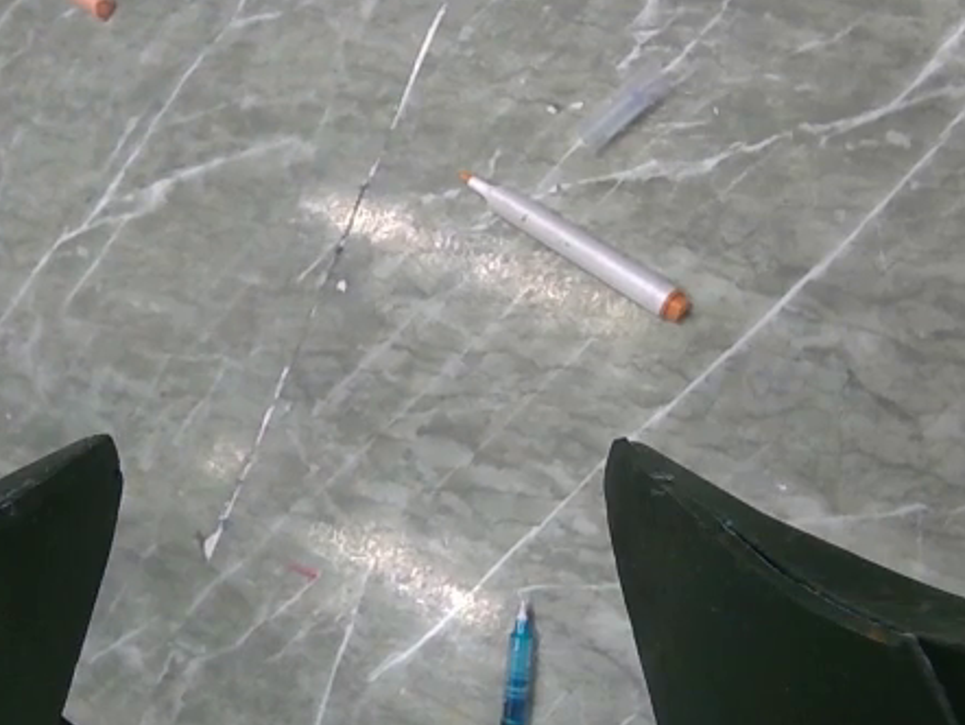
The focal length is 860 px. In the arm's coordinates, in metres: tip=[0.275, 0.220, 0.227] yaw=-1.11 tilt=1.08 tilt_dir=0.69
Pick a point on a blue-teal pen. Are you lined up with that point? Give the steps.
Blue-teal pen: pixel (525, 640)
Where the gripper would land if lowered straight down: (597, 477)
Offset right in the image ≈ -0.030 m
Offset up in the image ≈ -0.065 m
Image right, in the arm's axes = (cos(yaw), sin(yaw)) = (cos(-1.11), sin(-1.11)) = (0.445, -0.896)
Image up, in the arm's axes = (-sin(yaw), cos(yaw)) = (0.896, 0.445)
Move = offset right × image right + offset up × image up = -0.030 × (0.445, -0.896) + (-0.065) × (0.896, 0.445) = (-0.072, -0.002) m
Goal = tip + move = (0.275, 0.220) + (-0.072, -0.002) = (0.203, 0.218) m
Length of the move = √((-0.072)² + (-0.002)²) = 0.072 m
Lined up (within 0.02 m)? 0.072 ≥ 0.02, so no
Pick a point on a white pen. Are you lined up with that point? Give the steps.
White pen: pixel (625, 276)
Where the gripper would land if lowered straight down: (597, 477)
Offset right in the image ≈ 0.015 m
Offset up in the image ≈ 0.078 m
Image right, in the arm's axes = (cos(yaw), sin(yaw)) = (cos(-1.11), sin(-1.11)) = (0.445, -0.896)
Image up, in the arm's axes = (-sin(yaw), cos(yaw)) = (0.896, 0.445)
Move = offset right × image right + offset up × image up = 0.015 × (0.445, -0.896) + 0.078 × (0.896, 0.445) = (0.077, 0.021) m
Goal = tip + move = (0.275, 0.220) + (0.077, 0.021) = (0.352, 0.241) m
Length of the move = √(0.077² + 0.021²) = 0.080 m
Lined up (within 0.02 m)? 0.080 ≥ 0.02, so no
